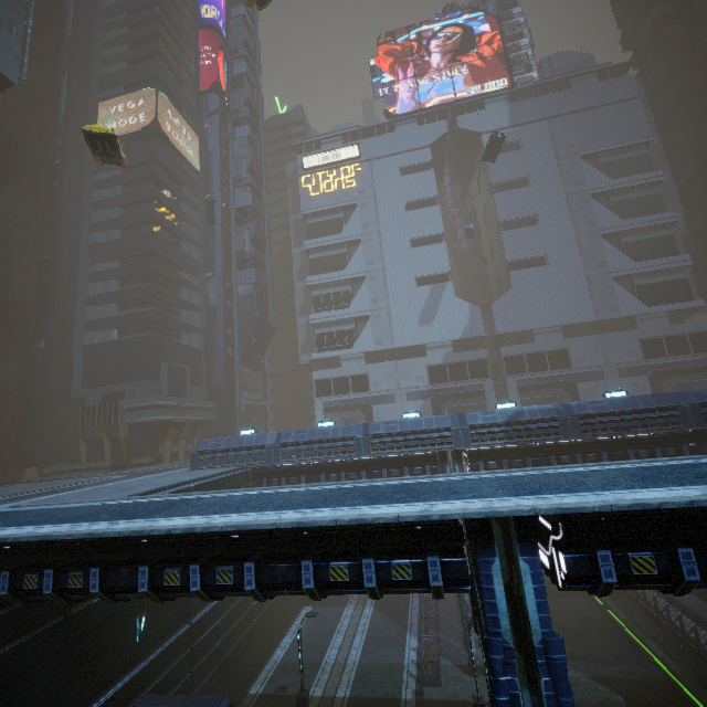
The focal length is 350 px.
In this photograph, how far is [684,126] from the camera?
47.3 m

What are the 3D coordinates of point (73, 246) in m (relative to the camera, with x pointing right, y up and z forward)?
(-31.49, 11.99, 39.75)

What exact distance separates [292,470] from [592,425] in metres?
18.1

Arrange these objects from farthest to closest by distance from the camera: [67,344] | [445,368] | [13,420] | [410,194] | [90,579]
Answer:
[410,194], [445,368], [67,344], [13,420], [90,579]

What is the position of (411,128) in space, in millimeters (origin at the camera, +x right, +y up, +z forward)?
(8998, 34877, 54844)

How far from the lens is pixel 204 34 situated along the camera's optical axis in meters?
56.3

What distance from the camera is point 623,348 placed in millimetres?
43500

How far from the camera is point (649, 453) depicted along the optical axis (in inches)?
771

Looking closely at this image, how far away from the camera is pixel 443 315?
48562mm

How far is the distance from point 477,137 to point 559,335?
106ft

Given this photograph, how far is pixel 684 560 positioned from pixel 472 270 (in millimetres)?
76621

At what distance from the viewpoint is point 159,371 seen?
37.8 meters

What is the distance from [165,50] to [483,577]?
64.9m

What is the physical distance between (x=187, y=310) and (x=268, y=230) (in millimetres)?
21160

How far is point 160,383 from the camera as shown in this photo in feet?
122

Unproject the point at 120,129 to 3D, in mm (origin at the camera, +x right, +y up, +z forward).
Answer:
(-28553, 27468, 43406)

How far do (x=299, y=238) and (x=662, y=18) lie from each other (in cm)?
6036

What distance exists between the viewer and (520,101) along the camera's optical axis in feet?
171

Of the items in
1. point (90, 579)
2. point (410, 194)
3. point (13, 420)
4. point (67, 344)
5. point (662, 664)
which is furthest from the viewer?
point (410, 194)

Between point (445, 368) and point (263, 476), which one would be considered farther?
point (445, 368)

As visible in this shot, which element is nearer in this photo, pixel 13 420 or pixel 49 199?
pixel 13 420

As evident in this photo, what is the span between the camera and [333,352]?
166ft
